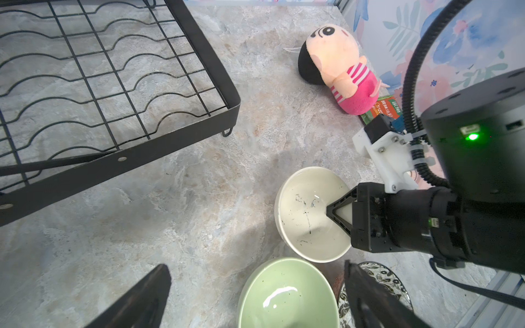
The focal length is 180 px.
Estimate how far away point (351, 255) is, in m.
0.301
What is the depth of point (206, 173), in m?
0.276
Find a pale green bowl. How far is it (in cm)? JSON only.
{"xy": [283, 295], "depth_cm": 24.6}
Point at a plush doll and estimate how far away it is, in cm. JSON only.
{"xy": [335, 70], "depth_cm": 33.5}
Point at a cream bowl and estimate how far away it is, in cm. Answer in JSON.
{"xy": [305, 213], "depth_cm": 29.0}
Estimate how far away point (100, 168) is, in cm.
19.6
